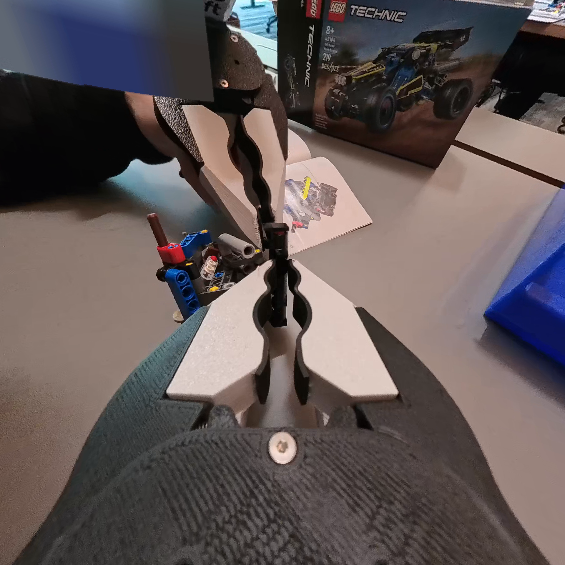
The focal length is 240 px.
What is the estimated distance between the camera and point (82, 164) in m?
0.235

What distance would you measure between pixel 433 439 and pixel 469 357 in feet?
0.527

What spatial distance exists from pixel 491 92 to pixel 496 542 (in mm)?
1932

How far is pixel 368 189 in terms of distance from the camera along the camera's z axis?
0.946 ft

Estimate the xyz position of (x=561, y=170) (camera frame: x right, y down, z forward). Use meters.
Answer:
(0.383, -0.153, 0.325)

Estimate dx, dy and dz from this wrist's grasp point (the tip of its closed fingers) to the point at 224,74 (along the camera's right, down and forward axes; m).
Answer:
(-0.039, -0.126, 0.008)

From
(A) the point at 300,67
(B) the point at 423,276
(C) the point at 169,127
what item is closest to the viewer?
(C) the point at 169,127

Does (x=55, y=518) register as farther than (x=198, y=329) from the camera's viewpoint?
No

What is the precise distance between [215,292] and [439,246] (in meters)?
0.225

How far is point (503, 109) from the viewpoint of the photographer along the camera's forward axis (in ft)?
4.281

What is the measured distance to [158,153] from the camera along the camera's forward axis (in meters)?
0.236

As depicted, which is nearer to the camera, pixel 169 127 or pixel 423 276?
pixel 169 127

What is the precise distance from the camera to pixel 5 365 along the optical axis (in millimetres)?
161

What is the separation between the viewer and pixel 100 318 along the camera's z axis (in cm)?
18.3

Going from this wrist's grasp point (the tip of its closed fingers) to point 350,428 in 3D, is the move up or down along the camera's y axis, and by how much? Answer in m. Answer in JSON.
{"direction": "down", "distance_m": 0.049}

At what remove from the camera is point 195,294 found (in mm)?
134

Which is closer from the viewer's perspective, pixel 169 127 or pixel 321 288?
pixel 321 288

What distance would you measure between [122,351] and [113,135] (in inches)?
7.69

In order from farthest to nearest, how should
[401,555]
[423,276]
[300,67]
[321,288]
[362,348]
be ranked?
[300,67] → [423,276] → [321,288] → [362,348] → [401,555]

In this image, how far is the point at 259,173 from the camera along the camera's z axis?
164mm

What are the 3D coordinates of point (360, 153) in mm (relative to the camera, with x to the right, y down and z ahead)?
(110, -183, 335)

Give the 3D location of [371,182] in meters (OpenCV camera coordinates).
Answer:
(0.111, -0.126, 0.297)

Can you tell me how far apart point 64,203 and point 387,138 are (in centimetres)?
39.7

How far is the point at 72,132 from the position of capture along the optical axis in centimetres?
21.3

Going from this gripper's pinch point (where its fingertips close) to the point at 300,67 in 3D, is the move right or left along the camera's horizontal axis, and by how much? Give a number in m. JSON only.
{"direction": "right", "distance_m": 0.025}

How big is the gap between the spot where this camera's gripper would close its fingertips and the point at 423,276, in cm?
14.4

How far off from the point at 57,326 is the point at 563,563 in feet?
1.089
